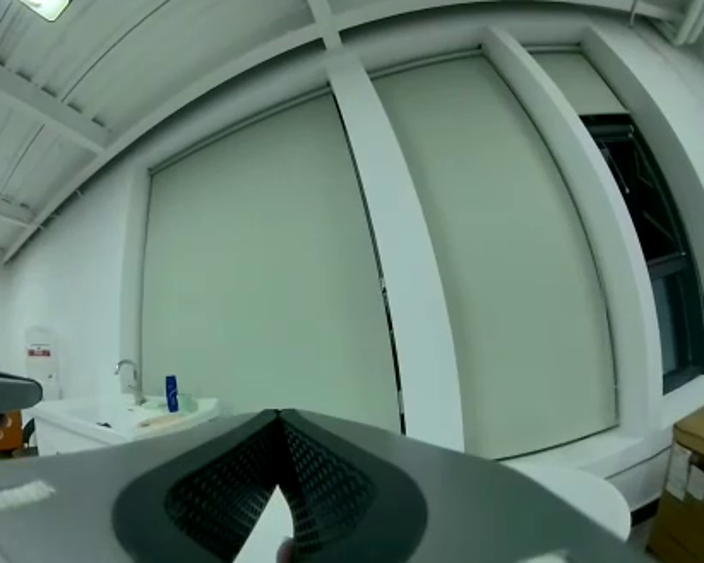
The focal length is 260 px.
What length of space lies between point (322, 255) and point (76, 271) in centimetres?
219.1

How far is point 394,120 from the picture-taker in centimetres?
125.1

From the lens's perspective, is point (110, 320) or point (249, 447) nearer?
point (249, 447)

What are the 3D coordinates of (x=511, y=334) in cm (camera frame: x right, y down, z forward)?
(62.0, 19.7, 96.4)

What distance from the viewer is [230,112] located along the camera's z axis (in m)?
1.384

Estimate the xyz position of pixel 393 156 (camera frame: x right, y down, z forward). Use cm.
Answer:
(19.6, -54.5, 110.4)

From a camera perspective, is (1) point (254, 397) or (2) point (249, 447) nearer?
(2) point (249, 447)

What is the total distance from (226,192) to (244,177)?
141mm

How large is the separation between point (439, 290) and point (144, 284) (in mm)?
1753

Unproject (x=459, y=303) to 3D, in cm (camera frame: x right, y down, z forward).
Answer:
(42.5, 8.5, 102.3)

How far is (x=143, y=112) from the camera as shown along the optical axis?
1.352 metres

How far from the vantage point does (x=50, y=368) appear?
4.025 feet

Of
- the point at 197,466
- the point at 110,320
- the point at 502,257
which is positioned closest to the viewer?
the point at 197,466

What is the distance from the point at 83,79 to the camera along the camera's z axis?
0.907 metres

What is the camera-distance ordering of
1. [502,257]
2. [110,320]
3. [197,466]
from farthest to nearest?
1. [110,320]
2. [502,257]
3. [197,466]

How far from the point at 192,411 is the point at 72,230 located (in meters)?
2.343

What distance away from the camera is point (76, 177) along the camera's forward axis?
143.2 centimetres

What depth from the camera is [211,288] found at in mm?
1270

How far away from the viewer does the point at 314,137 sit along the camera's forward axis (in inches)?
52.78

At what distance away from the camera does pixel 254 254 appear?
126.0cm

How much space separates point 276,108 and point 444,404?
1.807 meters

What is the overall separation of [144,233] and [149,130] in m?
0.912
